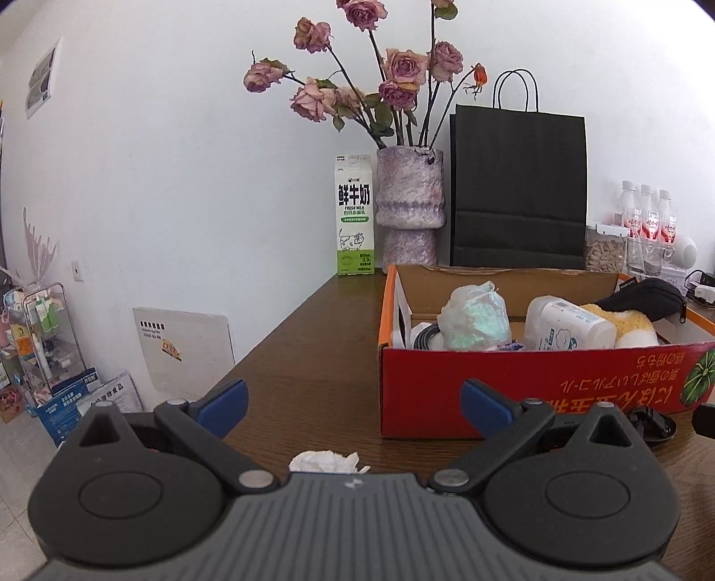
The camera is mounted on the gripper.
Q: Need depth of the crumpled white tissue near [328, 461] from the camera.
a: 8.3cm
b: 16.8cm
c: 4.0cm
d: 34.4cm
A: b: 16.8cm
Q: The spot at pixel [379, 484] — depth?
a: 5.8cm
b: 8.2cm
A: a: 5.8cm
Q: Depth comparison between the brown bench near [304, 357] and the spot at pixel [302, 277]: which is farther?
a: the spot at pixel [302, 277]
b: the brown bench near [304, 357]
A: a: the spot at pixel [302, 277]
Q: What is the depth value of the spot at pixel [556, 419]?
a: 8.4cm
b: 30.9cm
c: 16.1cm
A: a: 8.4cm
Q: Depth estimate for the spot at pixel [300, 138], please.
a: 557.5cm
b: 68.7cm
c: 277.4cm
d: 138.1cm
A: b: 68.7cm
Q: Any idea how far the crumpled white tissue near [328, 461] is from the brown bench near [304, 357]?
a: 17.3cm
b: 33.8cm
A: a: 17.3cm
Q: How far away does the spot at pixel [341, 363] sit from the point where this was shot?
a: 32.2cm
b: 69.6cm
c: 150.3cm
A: a: 32.2cm
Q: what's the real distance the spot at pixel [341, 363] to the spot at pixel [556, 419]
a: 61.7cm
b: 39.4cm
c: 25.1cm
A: c: 25.1cm
